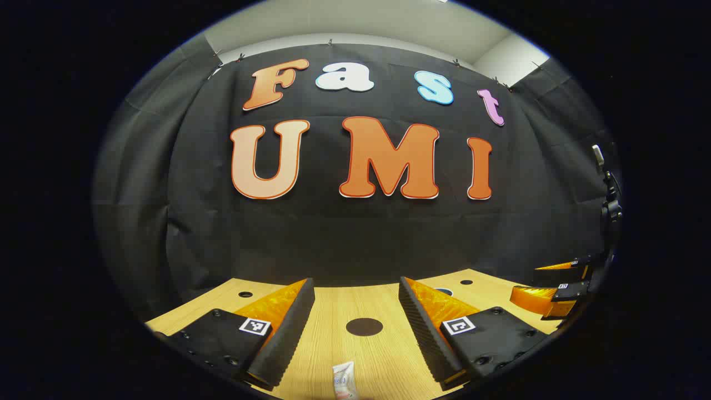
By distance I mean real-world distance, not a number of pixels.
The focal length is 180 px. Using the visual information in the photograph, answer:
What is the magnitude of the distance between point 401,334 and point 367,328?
0.083 metres

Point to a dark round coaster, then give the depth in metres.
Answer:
(364, 327), 0.322 metres

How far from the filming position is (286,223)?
21.69 inches

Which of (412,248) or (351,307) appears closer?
(351,307)

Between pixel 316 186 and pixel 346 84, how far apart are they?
0.439 meters

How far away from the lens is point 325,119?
510 mm

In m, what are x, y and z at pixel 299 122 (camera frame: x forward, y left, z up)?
(0.498, 0.186, 0.303)

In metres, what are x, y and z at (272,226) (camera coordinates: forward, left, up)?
(0.549, 0.283, -0.085)

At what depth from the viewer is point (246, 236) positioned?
0.545 m

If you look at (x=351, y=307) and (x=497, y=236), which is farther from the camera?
(x=497, y=236)

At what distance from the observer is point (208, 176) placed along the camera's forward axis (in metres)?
0.502

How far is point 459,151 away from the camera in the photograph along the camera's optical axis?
1.906 ft

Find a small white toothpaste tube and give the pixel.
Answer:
(344, 381)

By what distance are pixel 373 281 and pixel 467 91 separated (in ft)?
3.463

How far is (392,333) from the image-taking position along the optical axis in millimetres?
293

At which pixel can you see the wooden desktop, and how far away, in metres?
(334, 311), 0.397 metres

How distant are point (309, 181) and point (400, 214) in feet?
1.054

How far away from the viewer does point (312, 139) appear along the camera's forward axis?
519 millimetres

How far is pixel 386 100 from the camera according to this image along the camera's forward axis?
0.524 m
